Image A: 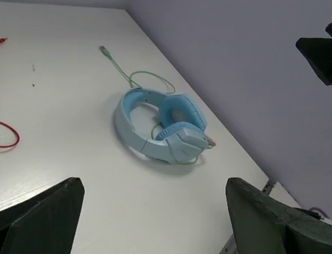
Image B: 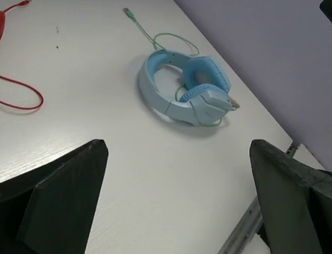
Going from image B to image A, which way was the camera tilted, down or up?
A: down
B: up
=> B
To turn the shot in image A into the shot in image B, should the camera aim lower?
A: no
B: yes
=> B
